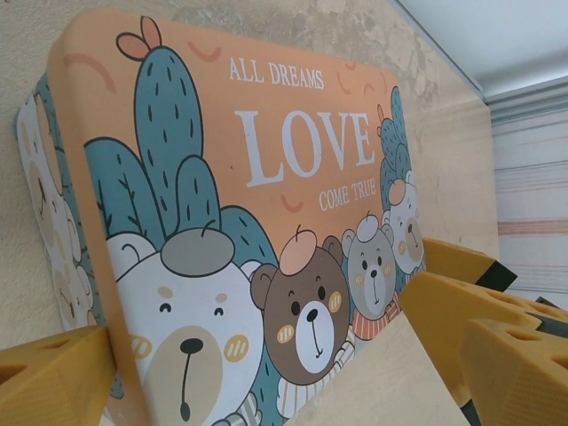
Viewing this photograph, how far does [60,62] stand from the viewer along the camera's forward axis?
7.7 cm

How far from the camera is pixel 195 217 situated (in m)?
0.094

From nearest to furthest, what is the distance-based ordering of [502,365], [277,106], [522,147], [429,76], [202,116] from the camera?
[502,365]
[202,116]
[277,106]
[429,76]
[522,147]

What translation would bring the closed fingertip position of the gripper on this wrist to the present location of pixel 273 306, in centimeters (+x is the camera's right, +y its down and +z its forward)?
(-0.3, -0.3, 2.0)

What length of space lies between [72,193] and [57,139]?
0.015m

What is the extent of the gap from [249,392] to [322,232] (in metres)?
0.061

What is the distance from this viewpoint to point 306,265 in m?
0.127

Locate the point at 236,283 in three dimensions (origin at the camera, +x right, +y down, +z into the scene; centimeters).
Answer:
(-1.3, 2.2, 10.3)

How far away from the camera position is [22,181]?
0.127 m

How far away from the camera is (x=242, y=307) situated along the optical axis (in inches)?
4.09

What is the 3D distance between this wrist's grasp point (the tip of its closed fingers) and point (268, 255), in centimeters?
2.8

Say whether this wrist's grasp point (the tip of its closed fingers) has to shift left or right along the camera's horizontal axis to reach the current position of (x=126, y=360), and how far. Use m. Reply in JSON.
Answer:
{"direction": "left", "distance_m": 0.039}

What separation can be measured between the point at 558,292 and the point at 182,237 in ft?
2.526

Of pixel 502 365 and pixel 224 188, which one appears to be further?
pixel 224 188

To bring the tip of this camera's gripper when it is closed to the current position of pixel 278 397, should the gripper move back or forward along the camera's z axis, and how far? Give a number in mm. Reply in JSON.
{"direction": "forward", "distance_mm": 19}

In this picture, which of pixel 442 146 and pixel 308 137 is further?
pixel 442 146

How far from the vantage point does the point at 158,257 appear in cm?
8.6

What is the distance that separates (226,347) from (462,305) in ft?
0.256

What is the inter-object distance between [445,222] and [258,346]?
39.8cm

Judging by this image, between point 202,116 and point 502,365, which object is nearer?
point 502,365

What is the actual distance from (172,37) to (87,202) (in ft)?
0.161

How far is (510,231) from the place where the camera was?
681 mm

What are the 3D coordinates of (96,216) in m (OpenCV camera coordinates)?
(-0.042, 0.001, 0.079)

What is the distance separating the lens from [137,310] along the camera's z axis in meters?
0.081

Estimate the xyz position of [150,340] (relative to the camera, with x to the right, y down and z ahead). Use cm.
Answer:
(-3.1, 3.1, 8.3)

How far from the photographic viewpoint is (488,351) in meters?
0.081

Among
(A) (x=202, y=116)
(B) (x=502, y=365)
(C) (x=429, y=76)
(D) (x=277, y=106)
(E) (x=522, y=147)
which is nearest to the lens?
(B) (x=502, y=365)
